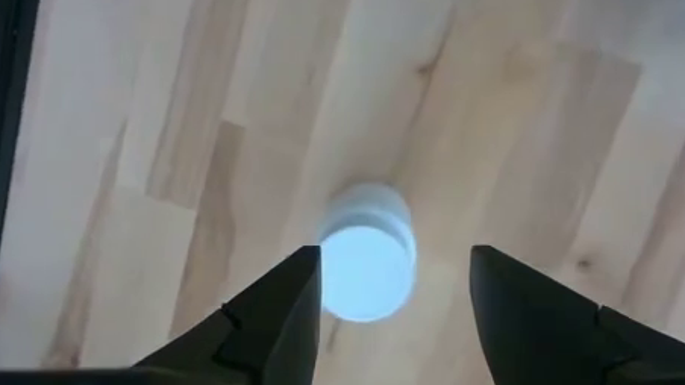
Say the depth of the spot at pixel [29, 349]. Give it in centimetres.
Around 27cm
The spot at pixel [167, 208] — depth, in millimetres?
Around 247mm
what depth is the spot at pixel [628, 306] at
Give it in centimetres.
Around 23cm
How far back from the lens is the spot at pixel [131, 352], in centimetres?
Around 27cm
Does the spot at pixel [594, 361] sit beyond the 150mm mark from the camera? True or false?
False
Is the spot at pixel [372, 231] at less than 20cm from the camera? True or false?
True
